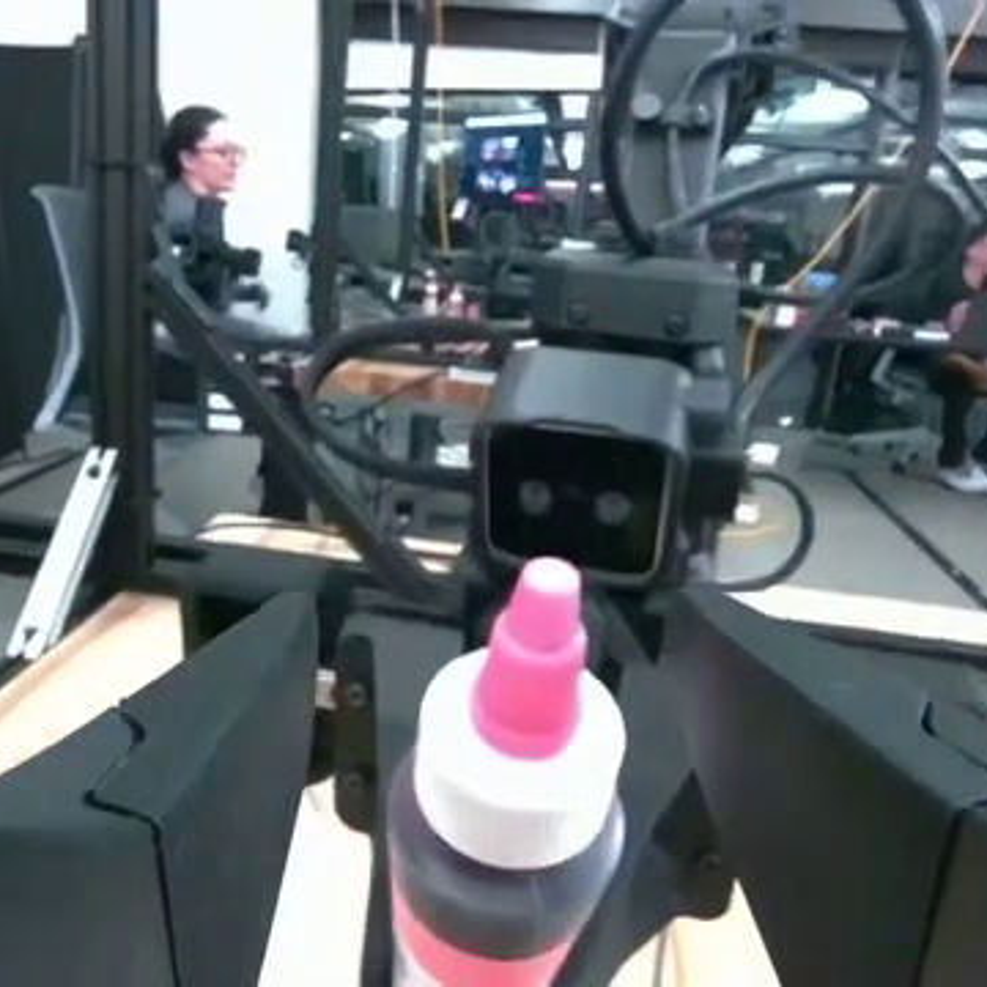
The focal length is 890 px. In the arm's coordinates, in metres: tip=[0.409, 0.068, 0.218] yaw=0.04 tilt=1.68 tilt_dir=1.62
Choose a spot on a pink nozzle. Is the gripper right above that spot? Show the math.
Pink nozzle: at (535, 662)
Where the gripper would land: (518, 637)
Error right in the image ≈ 0.002 m
Error up in the image ≈ -0.004 m
Image right, in the arm's axes = (cos(yaw), sin(yaw)) = (cos(0.04), sin(0.04)) = (0.999, 0.040)
Image up, in the arm's axes = (-sin(yaw), cos(yaw)) = (-0.040, 0.999)
Move = error right × image right + error up × image up = 0.002 × (0.999, 0.040) + (-0.004) × (-0.040, 0.999) = (0.002, -0.004) m
Target = tip + move = (0.409, 0.068) + (0.002, -0.004) = (0.411, 0.064) m
Length of the move = √(0.002² + (-0.004)²) = 0.004 m
Lined up (within 0.02 m)? 0.004 < 0.02, so yes
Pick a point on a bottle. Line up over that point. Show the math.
Bottle: at (505, 818)
Where the gripper would land: (518, 637)
Error right in the image ≈ -0.001 m
Error up in the image ≈ -0.007 m
Image right, in the arm's axes = (cos(yaw), sin(yaw)) = (cos(0.04), sin(0.04)) = (0.999, 0.040)
Image up, in the arm's axes = (-sin(yaw), cos(yaw)) = (-0.040, 0.999)
Move = error right × image right + error up × image up = -0.001 × (0.999, 0.040) + (-0.007) × (-0.040, 0.999) = (-0.001, -0.007) m
Target = tip + move = (0.409, 0.068) + (-0.001, -0.007) = (0.408, 0.061) m
Length of the move = √((-0.001)² + (-0.007)²) = 0.007 m
Lined up already (within 0.02 m)? 0.007 < 0.02, so yes
